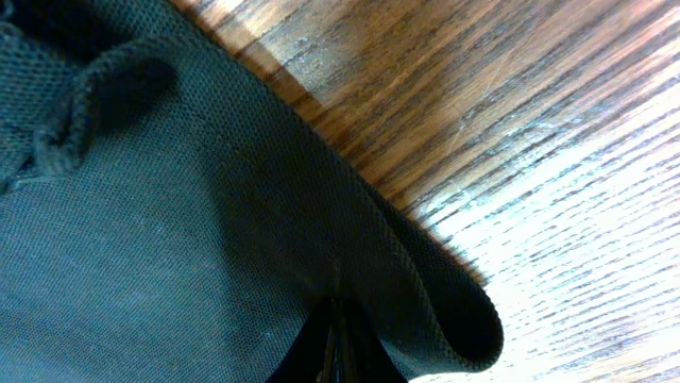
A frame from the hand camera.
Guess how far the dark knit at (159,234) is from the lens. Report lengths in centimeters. 8.9cm
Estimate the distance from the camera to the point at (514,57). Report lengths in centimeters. 6.2cm
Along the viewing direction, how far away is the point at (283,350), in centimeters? 10.4cm
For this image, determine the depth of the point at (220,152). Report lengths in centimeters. 7.5cm
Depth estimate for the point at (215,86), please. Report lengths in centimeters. 6.6cm
